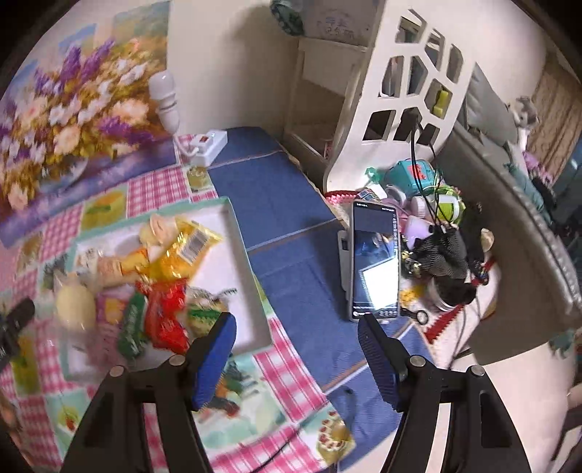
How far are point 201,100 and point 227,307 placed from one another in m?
0.501

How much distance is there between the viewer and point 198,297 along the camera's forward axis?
24.2 cm

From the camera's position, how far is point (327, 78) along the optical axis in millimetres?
362

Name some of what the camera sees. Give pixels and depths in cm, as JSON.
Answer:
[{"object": "phone", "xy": [377, 262], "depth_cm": 28.5}, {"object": "blue cloth", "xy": [291, 233], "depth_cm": 34.7}]

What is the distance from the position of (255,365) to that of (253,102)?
1.951 feet

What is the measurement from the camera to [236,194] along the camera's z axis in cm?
37.8

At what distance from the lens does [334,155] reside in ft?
1.207

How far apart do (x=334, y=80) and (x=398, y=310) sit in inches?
17.60

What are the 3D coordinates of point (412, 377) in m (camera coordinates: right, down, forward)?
(0.043, 0.045, 0.065)

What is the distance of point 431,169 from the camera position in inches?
16.27

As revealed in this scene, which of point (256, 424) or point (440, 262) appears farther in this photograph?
point (440, 262)

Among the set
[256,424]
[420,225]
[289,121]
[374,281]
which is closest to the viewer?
[256,424]

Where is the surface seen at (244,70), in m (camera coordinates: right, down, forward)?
(-0.124, -0.455, 0.395)

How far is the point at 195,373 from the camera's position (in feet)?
0.217

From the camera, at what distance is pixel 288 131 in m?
0.549

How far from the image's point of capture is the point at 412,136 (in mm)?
352

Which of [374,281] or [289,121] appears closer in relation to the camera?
[374,281]

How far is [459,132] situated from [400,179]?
0.292m
